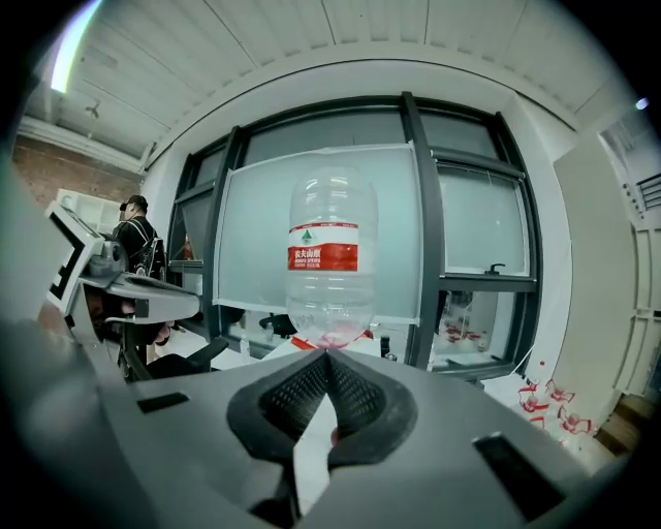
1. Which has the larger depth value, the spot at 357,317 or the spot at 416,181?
The spot at 416,181
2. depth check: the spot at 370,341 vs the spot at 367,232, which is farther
The spot at 370,341
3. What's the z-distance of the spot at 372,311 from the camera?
Approx. 351 millimetres
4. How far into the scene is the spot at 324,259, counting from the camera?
Approx. 307 millimetres
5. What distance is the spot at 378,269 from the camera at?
Approx. 918 millimetres
